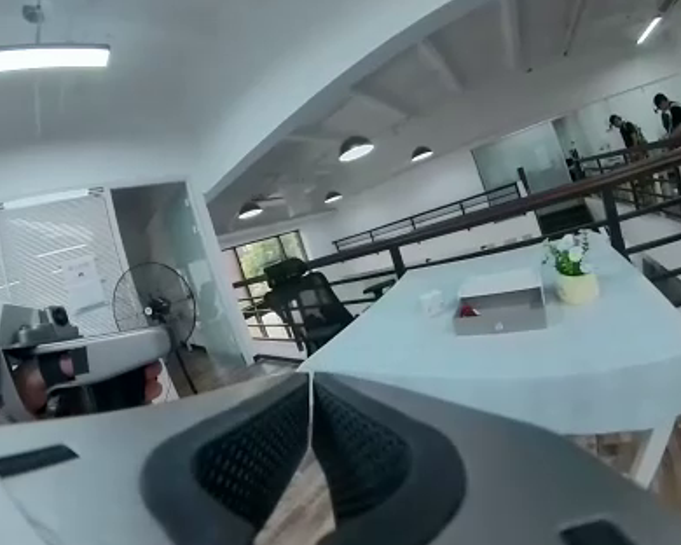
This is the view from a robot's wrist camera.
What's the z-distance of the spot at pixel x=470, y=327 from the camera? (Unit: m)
0.70 metres.
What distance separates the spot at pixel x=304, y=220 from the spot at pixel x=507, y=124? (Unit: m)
5.75 metres.
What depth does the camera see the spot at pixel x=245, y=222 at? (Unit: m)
5.83 metres.
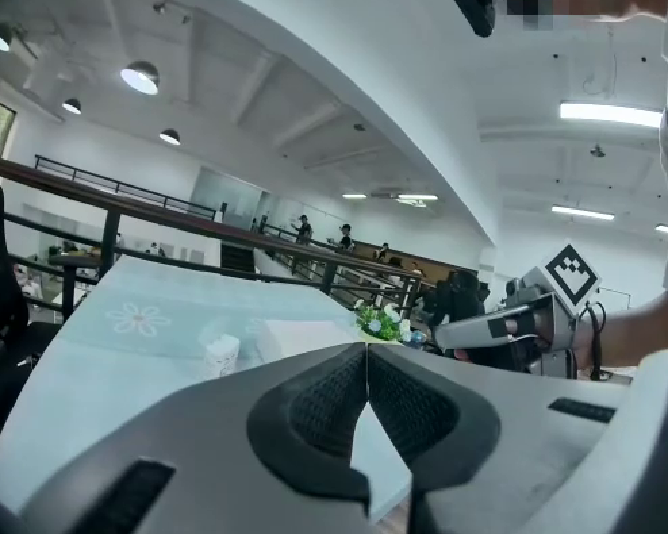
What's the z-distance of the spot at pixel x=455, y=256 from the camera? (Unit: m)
4.97 metres.
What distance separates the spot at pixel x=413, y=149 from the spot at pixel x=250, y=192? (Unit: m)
5.85 metres.
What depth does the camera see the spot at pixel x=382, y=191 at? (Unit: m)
5.76 metres.
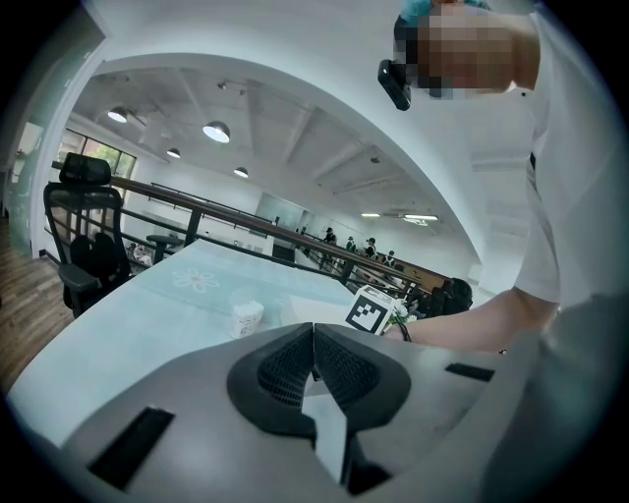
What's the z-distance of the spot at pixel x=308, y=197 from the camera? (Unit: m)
6.39 metres.
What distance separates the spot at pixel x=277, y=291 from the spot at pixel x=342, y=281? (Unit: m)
0.84 metres.
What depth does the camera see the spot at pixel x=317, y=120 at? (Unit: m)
2.94 metres.
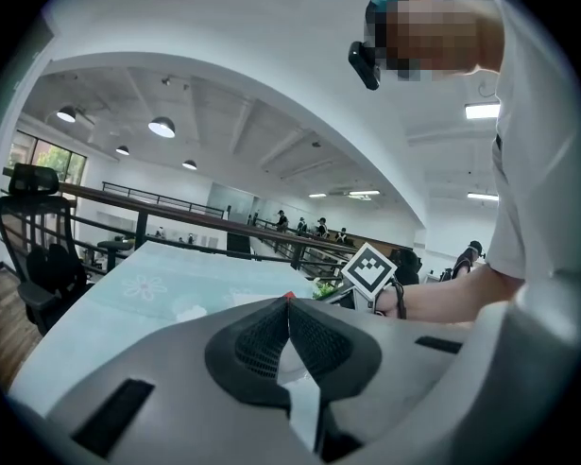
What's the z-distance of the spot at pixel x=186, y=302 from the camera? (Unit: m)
0.38 metres.
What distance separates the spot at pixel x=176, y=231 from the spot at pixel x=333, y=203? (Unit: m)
7.05 metres.
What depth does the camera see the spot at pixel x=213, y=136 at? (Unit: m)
4.36 metres.
